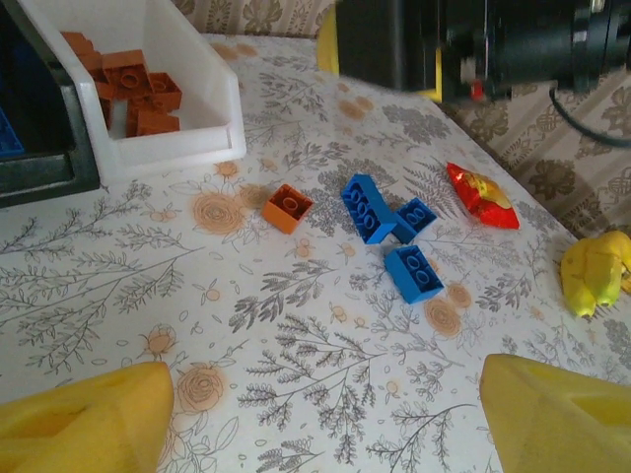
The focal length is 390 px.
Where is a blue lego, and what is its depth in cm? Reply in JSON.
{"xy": [417, 281], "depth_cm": 33.8}
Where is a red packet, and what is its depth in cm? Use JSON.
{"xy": [483, 197], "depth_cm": 47.4}
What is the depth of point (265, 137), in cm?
40.8
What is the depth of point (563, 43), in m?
0.176
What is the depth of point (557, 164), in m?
0.600
